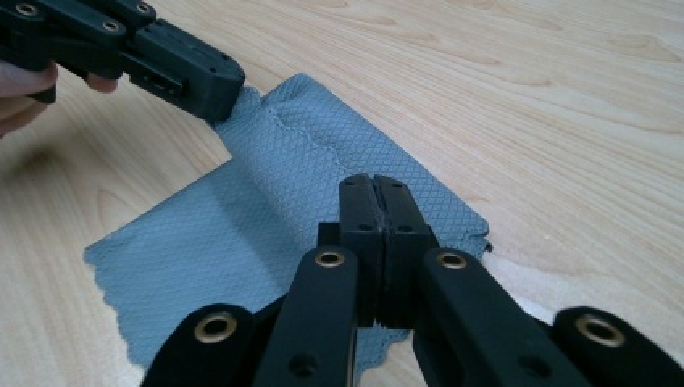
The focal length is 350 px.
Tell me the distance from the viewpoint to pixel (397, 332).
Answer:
12.3 centimetres
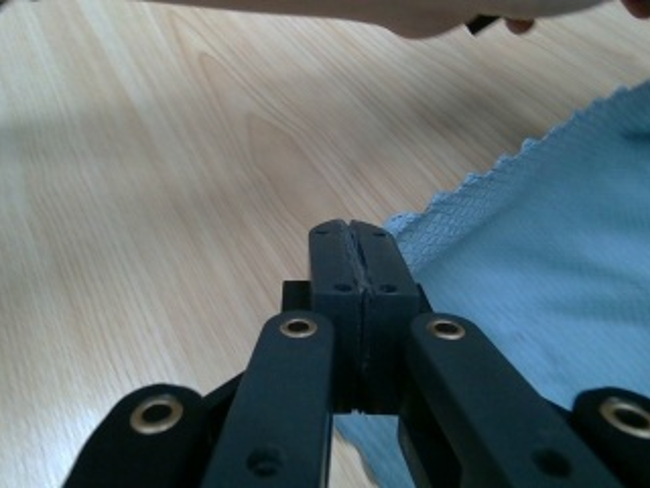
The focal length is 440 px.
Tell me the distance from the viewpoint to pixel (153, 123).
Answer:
20.7 centimetres
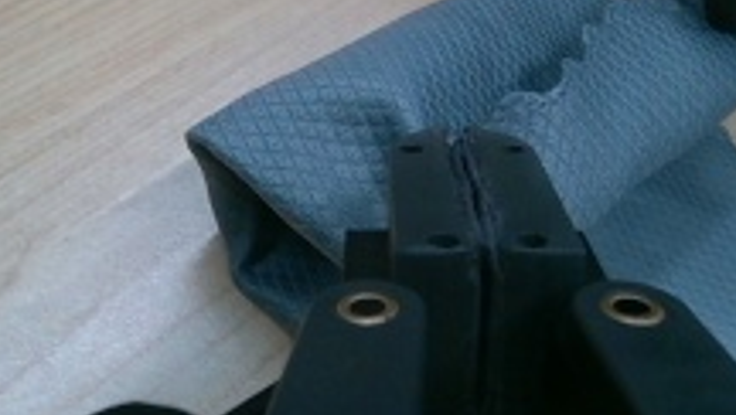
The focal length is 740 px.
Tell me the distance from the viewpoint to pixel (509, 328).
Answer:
7.8 centimetres
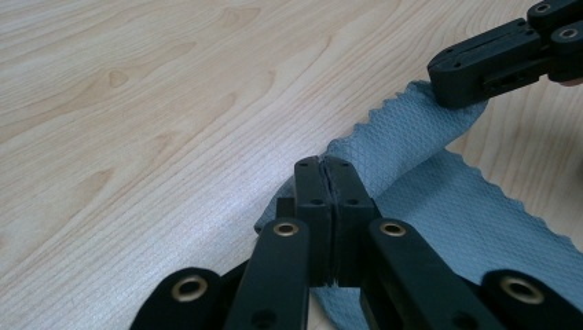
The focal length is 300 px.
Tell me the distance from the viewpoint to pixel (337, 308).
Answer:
10.8 centimetres
